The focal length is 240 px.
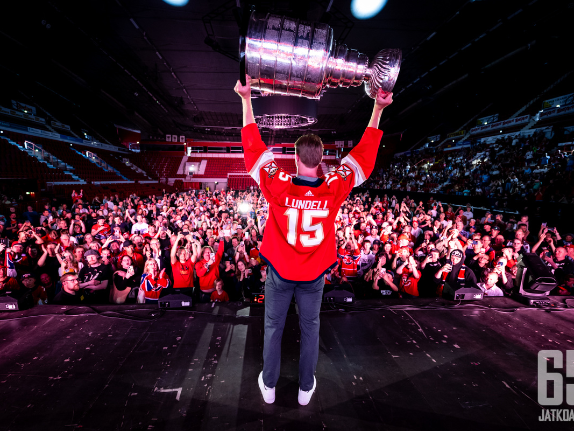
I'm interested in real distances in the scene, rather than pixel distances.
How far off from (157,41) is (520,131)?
1881 cm

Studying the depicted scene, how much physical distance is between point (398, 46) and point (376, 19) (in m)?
1.52

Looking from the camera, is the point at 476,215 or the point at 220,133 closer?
the point at 476,215

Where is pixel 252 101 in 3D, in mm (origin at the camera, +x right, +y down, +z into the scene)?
(-1203, -3885, 8217)

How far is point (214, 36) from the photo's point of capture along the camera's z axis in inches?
243

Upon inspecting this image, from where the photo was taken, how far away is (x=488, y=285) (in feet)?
10.8

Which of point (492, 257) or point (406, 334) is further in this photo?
point (492, 257)

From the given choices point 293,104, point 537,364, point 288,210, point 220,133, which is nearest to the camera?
point 288,210

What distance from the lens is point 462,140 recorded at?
17.9m

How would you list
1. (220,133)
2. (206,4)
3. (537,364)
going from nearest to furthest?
(537,364) → (206,4) → (220,133)

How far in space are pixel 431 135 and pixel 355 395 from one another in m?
24.1

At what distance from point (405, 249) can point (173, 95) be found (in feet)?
38.4

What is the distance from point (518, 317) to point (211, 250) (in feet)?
12.3

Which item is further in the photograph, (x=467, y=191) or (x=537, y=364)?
(x=467, y=191)

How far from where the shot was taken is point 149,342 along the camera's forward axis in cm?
203

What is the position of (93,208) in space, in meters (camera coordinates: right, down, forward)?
(-7.30, -0.25, 8.83)

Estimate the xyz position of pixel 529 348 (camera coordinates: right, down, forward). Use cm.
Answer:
(203, 112, 213)

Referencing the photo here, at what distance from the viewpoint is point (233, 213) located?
9010 mm

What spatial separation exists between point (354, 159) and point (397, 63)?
0.73m

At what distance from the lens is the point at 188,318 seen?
240cm

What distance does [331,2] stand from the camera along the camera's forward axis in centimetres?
488

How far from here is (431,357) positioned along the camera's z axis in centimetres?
199

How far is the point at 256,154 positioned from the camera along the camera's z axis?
4.57 feet
